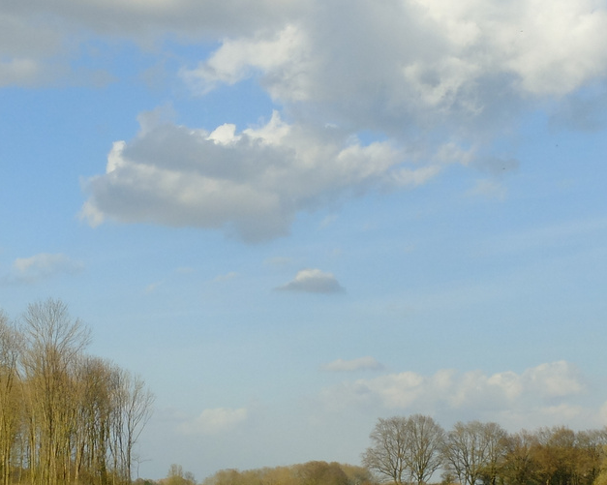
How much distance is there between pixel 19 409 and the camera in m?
79.5

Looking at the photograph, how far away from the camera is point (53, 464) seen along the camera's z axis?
3062 inches

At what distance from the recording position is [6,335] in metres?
76.7

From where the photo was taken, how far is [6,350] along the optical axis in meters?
76.7
